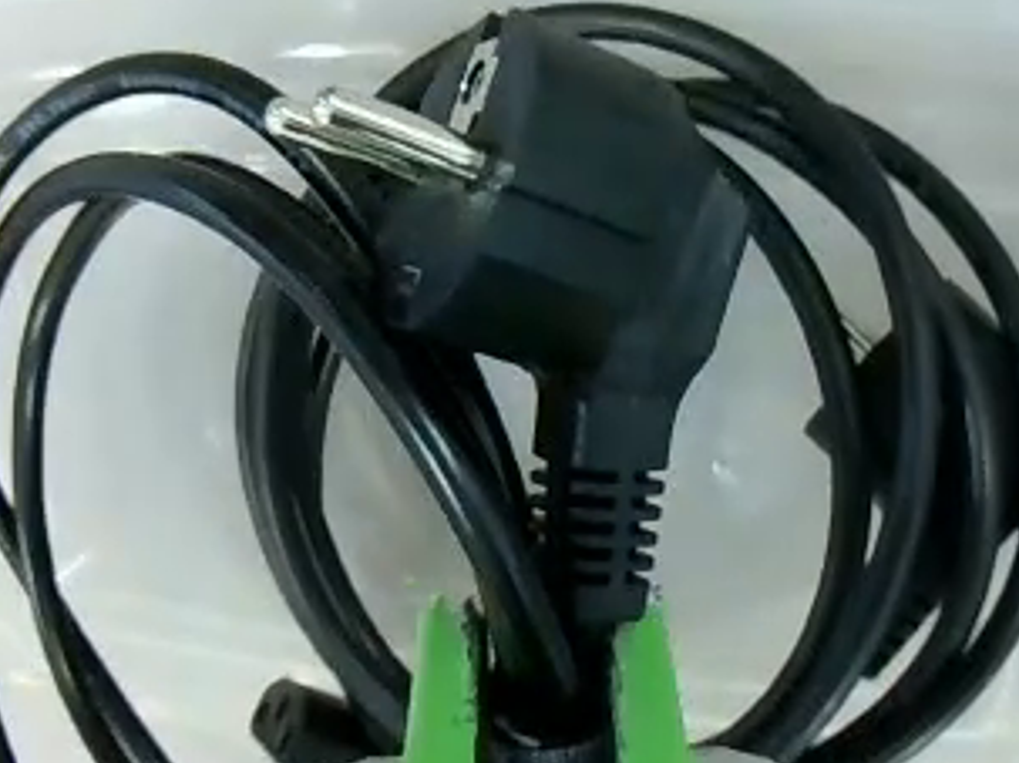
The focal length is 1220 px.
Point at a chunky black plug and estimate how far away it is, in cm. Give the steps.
Pixel: (573, 260)
Opposite edges: (383, 274), (704, 362)
Span in pixels = √((704 − 383)² + (362 − 274)²) = 333 px
True span ≈ 3.6 cm
Depth = focal length × true span / span in pixels = 1220 × 3.6 / 333 = 13.2 cm
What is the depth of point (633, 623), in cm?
14.0
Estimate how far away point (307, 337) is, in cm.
22.4
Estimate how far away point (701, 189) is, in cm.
12.6
